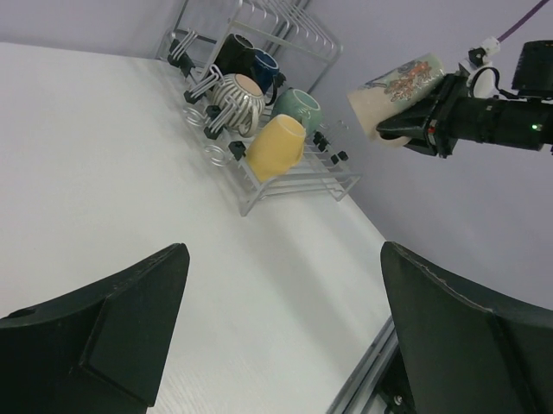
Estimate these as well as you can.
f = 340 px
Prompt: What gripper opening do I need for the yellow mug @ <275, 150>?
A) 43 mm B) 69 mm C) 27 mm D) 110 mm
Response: D

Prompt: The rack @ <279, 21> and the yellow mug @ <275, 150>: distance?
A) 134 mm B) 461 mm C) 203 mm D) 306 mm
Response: B

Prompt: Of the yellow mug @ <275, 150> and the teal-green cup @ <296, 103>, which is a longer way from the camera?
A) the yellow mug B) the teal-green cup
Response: B

